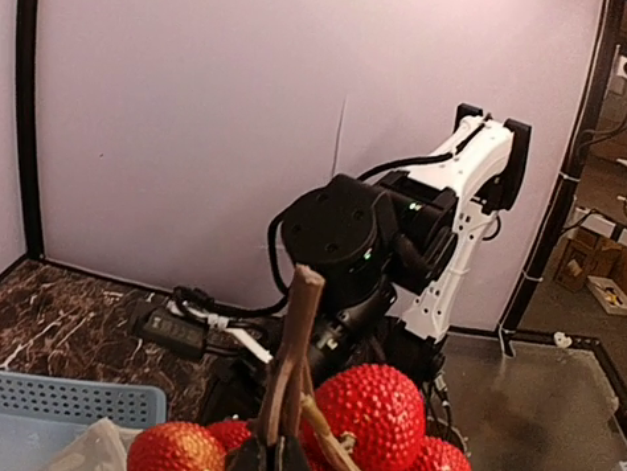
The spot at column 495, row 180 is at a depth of 52 centimetres.
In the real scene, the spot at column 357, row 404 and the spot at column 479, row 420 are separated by 65 centimetres, point to point.
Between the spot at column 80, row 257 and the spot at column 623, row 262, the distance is 345 centimetres.
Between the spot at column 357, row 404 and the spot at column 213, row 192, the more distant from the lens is the spot at column 213, row 192.
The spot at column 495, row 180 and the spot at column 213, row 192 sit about 49 centimetres from each other.
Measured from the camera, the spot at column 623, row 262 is 286 centimetres away.
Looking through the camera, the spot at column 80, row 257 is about 89 centimetres away.
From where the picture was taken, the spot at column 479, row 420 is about 67 centimetres away.
